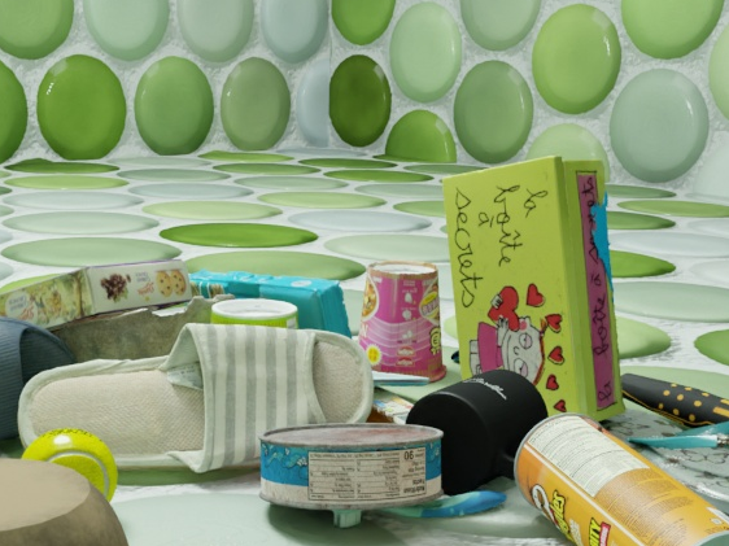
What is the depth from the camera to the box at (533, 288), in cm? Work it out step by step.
Edge pixels: (531, 160), (553, 412)
Actual size across the line of sight ≈ 21.4 cm
Size in pixels = √((553 − 531)² + (412 − 160)²) = 253 px
Focal length ≈ 1190 px
Distance from the camera = focal length × actual size / size in pixels = 1190 × 21.4 / 253 = 100.7 cm
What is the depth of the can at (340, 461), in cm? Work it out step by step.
Edge pixels: (260, 469), (441, 464)
Actual size across the line of sight ≈ 12.7 cm
Size in pixels = √((441 − 260)² + (469 − 464)²) = 181 px
Distance from the camera = focal length × actual size / size in pixels = 1190 × 12.7 / 181 = 83.5 cm
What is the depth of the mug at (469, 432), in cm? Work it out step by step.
Edge pixels: (409, 424), (524, 377)
Actual size across the line of sight ≈ 9.4 cm
Size in pixels = √((524 − 409)² + (424 − 377)²) = 124 px
Distance from the camera = focal length × actual size / size in pixels = 1190 × 9.4 / 124 = 90.2 cm
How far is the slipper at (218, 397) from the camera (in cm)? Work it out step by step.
Edge pixels: (20, 397), (373, 397)
Actual size across the line of sight ≈ 26.8 cm
Size in pixels = 373 − 20 = 353 px
Distance from the camera = focal length × actual size / size in pixels = 1190 × 26.8 / 353 = 90.3 cm
